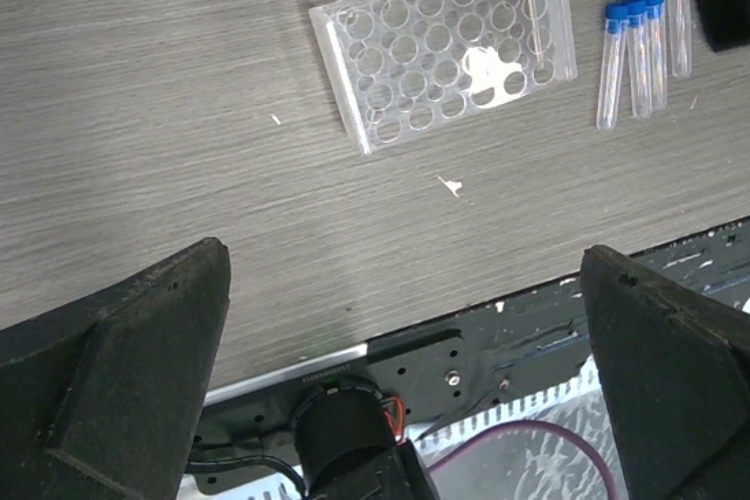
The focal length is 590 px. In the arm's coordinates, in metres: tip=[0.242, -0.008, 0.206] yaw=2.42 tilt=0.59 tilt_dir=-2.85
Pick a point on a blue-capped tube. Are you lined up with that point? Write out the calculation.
Blue-capped tube: pixel (616, 10)
Going straight down, the gripper lands at: (287, 84)
Error right in the picture ≈ 0.201 m
Error up in the picture ≈ 0.032 m
Picture right, in the arm's axes = (cos(yaw), sin(yaw)) = (cos(2.42), sin(2.42)) = (-0.751, 0.661)
Picture up, in the arm's axes = (-sin(yaw), cos(yaw)) = (-0.661, -0.751)
Move = error right × picture right + error up × picture up = 0.201 × (-0.751, 0.661) + 0.032 × (-0.661, -0.751) = (-0.172, 0.109) m
New position = tip + move = (0.242, -0.008) + (-0.172, 0.109) = (0.070, 0.101) m
Length of the move = √((-0.172)² + 0.109²) = 0.204 m
Lined up (within 0.02 m)? 0.204 ≥ 0.02, so no
